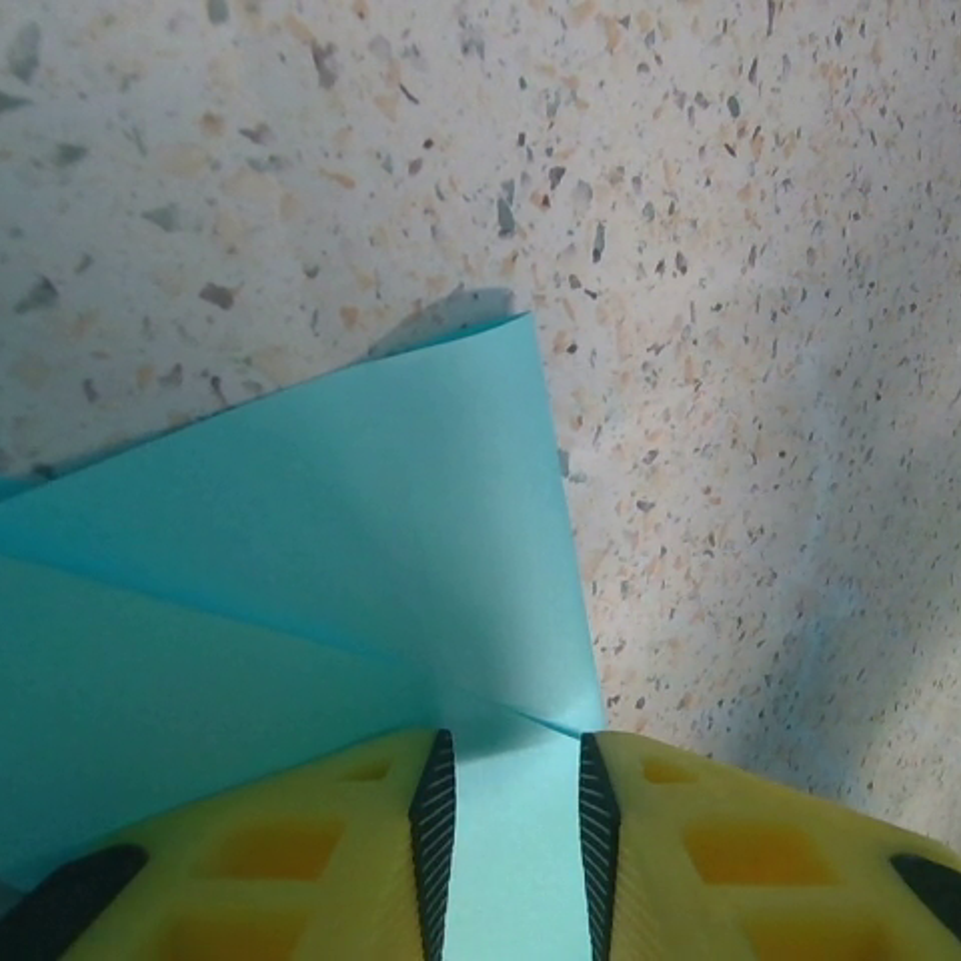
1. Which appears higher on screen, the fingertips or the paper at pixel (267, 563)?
the paper at pixel (267, 563)
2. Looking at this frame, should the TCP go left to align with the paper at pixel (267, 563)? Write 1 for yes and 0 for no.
1
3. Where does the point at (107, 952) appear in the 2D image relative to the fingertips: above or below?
below
